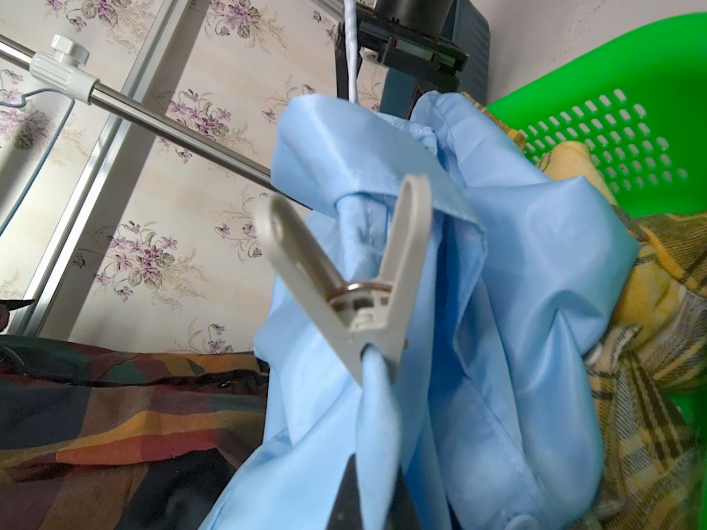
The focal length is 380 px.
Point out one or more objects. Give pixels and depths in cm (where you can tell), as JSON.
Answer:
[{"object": "pale clothespin", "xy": [357, 290]}, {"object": "light blue shirt", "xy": [516, 330], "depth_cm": 15.1}, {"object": "yellow plaid shirt", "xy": [665, 294], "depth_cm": 17.1}]

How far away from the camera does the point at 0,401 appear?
29.3 centimetres

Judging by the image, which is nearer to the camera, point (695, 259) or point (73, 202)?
point (695, 259)

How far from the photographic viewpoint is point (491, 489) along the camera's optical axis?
0.399ft

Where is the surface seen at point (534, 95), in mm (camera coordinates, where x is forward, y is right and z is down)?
(211, 104, -91)

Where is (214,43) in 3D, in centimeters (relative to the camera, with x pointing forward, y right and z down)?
(67.8, -24.1, -36.4)

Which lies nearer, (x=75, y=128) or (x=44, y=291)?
(x=44, y=291)

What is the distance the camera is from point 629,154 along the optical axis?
0.205m

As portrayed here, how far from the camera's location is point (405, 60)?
27.8cm

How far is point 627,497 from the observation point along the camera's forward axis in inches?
5.59

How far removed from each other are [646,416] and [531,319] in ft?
0.206

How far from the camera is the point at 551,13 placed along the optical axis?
1.238ft

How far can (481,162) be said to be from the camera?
0.205 m

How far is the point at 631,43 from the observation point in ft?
0.540

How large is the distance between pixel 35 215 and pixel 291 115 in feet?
2.061

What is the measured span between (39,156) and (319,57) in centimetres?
48.5

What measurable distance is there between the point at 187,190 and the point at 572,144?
0.610 metres

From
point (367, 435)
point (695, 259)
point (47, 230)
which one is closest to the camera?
point (367, 435)
